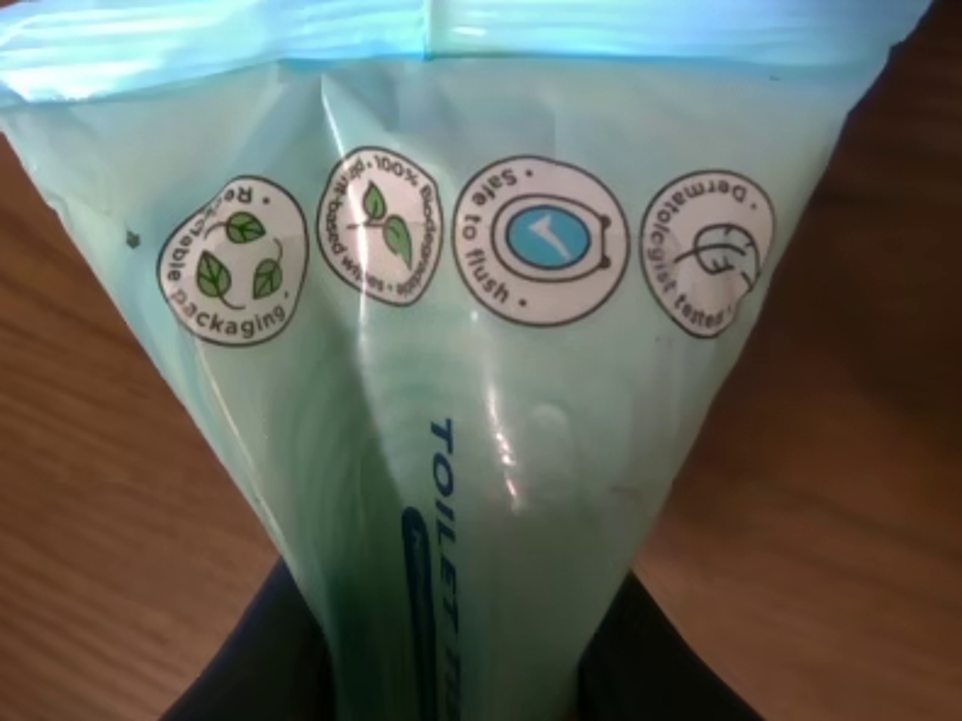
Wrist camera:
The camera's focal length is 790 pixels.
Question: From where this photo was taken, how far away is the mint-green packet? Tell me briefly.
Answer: Depth: 7.1 cm.

